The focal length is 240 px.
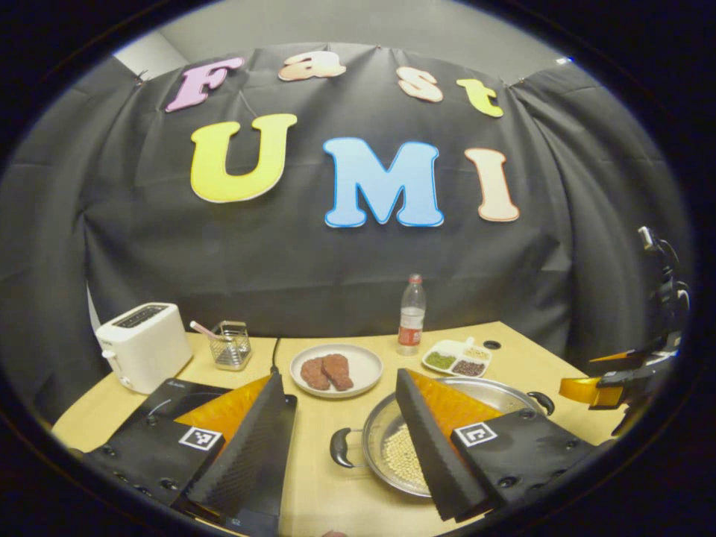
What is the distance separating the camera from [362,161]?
64.5cm

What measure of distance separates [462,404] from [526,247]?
850 mm

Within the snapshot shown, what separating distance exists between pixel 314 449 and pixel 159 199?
852 mm

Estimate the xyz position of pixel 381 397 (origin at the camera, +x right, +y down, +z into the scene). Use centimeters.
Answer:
(5.4, 29.3, 41.5)

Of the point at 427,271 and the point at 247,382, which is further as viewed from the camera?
the point at 427,271

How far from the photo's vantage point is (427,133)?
2.230ft

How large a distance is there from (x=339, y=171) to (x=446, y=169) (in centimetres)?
35.2

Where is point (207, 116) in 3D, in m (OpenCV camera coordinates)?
(-0.508, -0.622, 0.548)

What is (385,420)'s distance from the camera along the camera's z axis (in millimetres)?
285

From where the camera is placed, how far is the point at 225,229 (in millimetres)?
595

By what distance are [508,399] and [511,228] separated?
64.2cm

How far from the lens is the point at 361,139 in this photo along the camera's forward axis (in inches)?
25.38

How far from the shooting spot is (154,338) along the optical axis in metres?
0.350

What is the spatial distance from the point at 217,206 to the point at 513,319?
1.111 metres

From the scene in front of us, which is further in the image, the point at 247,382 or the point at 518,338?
the point at 518,338

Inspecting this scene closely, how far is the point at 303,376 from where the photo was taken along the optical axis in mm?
458

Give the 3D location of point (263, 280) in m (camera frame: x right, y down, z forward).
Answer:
(-0.267, 0.037, 0.638)

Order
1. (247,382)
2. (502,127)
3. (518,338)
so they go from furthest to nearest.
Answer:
(502,127)
(518,338)
(247,382)

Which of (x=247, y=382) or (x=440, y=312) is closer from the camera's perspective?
(x=247, y=382)

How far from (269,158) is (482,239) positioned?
713mm

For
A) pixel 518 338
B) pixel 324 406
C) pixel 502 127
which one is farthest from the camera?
pixel 502 127

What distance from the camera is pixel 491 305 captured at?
732 millimetres

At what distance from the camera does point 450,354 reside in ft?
1.738
